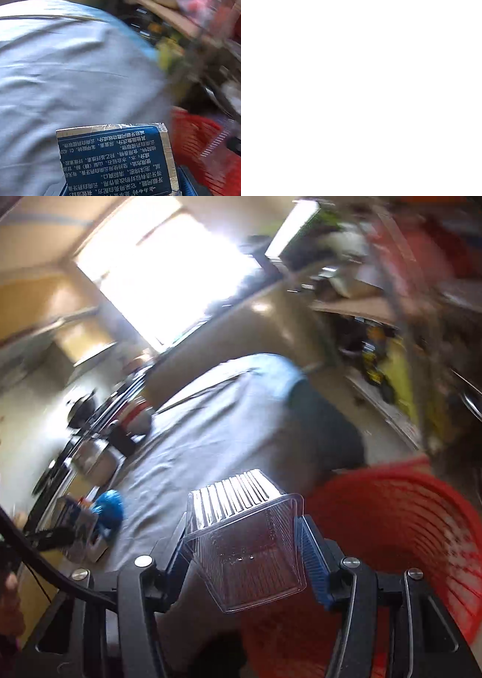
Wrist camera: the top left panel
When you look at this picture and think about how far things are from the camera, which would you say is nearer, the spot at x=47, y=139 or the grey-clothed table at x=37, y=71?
That's the spot at x=47, y=139.
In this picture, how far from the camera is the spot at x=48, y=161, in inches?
7.4 in, roughly.
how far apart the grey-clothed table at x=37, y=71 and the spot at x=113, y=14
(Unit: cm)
Best guess: 91.0 cm.
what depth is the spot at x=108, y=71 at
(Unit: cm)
The depth is 30.3 cm.
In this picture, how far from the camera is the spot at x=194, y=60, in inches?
Looks like 23.7 in.
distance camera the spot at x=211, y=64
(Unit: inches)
The depth is 24.7 in.
